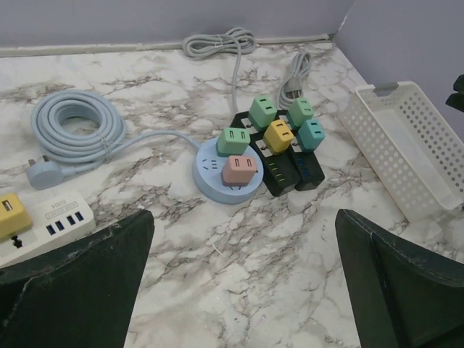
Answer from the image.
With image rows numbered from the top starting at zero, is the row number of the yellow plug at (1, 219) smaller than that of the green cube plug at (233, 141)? no
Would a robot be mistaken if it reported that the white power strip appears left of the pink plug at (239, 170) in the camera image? no
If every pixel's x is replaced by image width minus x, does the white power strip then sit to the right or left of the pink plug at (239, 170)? right
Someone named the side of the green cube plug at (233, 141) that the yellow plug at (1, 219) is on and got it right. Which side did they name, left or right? left
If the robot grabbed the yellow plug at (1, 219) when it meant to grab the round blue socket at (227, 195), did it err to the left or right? left
